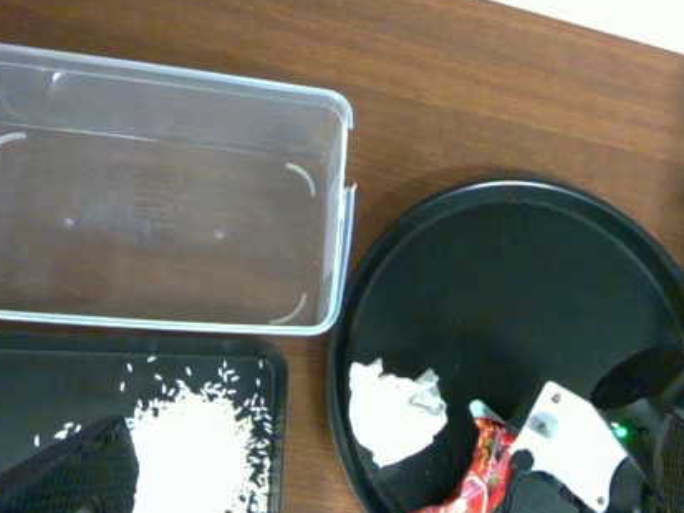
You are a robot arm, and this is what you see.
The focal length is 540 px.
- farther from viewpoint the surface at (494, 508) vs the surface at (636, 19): surface at (636, 19)
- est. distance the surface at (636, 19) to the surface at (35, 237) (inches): 25
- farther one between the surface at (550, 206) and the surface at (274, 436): surface at (550, 206)
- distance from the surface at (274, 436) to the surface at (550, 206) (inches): 13
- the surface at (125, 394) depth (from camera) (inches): 17
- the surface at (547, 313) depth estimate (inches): 19
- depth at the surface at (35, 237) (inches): 18
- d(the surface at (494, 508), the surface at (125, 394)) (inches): 12
